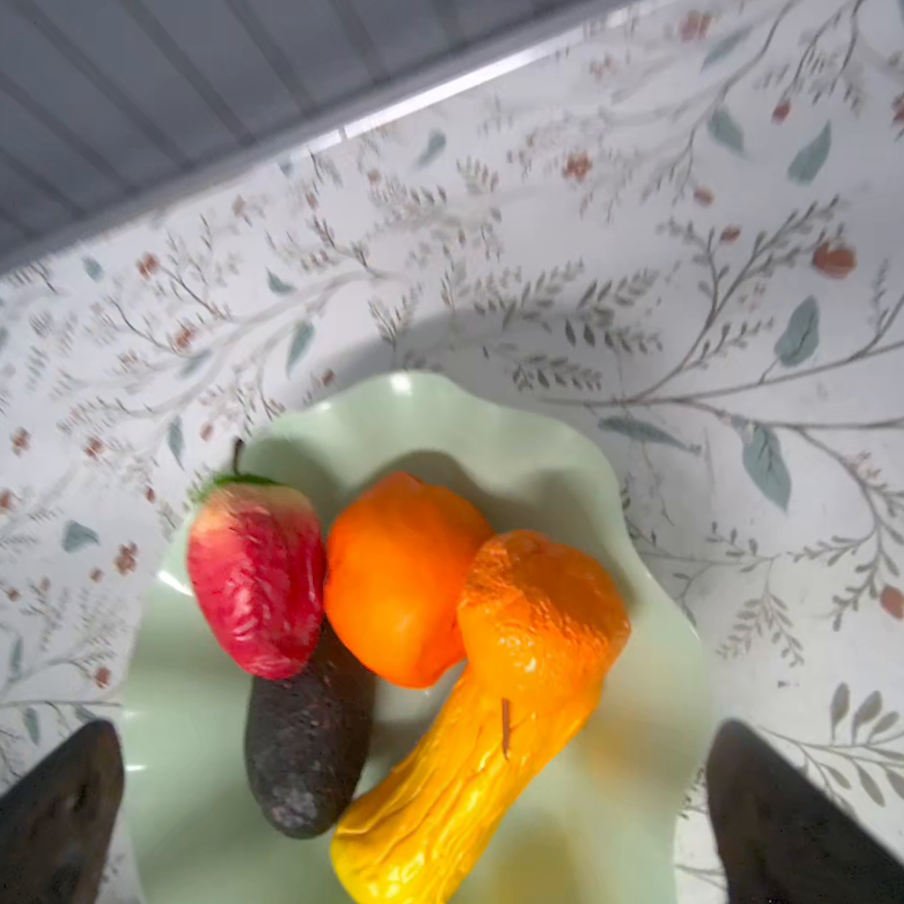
The red fruit near (255, 554) less wide than 9 cm?
Answer: Yes.
To grasp the avocado near (310, 714), what opening width is needed?
Answer: Looks like 4.9 cm.
Next, the distance between the yellow-orange gourd near (542, 608) and the red fruit near (255, 554).
Answer: That's roughly 10.6 cm.
which one closer to camera, the red fruit near (255, 554) or the yellow-orange gourd near (542, 608)?
Answer: That would be the yellow-orange gourd.
Pick the nearer of the fruit bowl near (566, 897) and the avocado near (310, 714).
Answer: Should be the fruit bowl.
